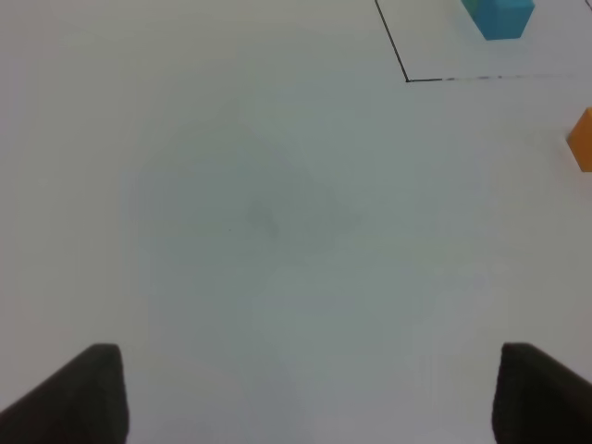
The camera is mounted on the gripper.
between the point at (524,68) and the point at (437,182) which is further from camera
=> point at (524,68)
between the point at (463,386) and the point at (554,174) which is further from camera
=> point at (554,174)
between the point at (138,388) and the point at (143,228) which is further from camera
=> point at (143,228)
